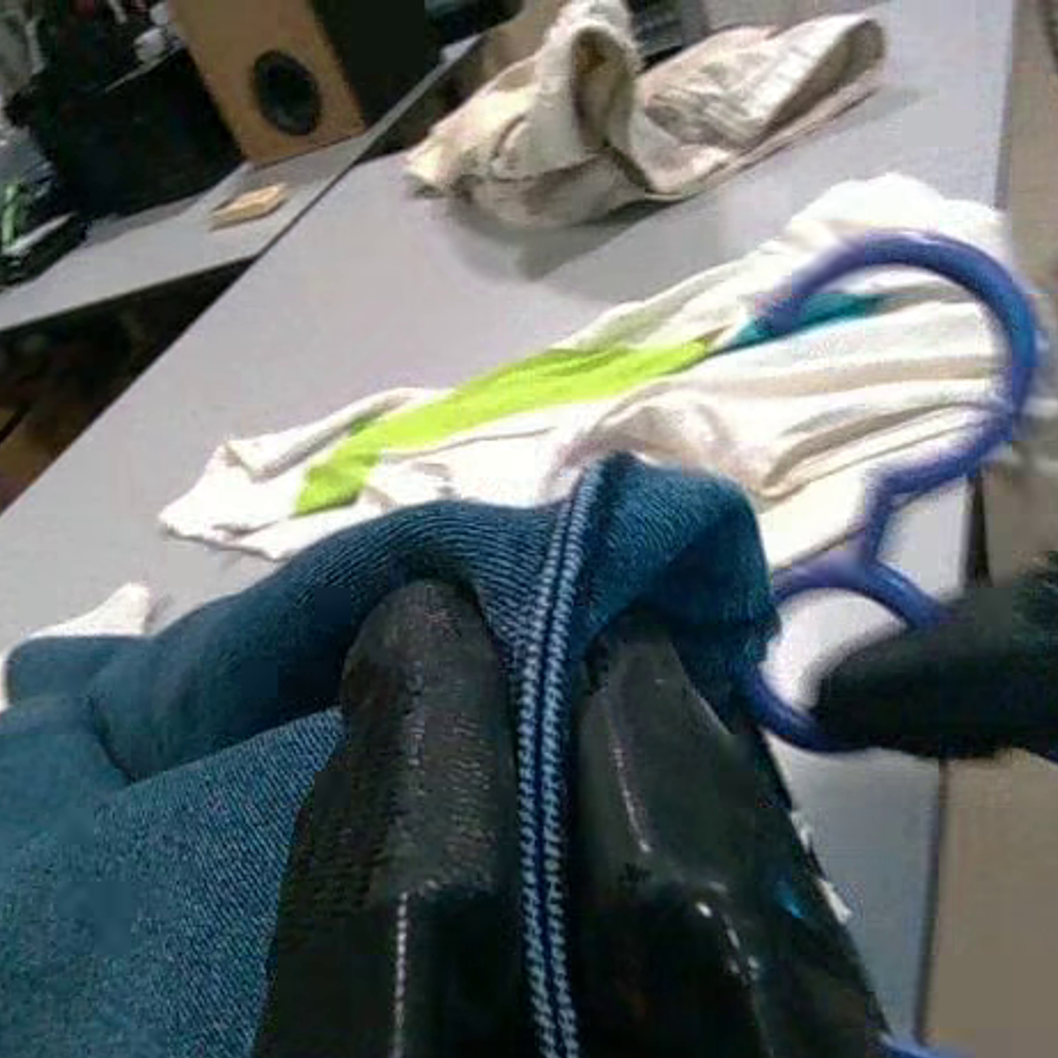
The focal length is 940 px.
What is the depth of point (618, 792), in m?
0.06
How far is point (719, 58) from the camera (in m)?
0.69
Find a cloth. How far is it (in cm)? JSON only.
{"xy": [574, 136], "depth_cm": 60.2}
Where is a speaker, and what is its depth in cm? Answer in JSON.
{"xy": [299, 74], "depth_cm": 117.3}
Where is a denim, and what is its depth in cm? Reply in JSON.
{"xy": [49, 893], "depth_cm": 10.6}
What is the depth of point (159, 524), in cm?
61.4
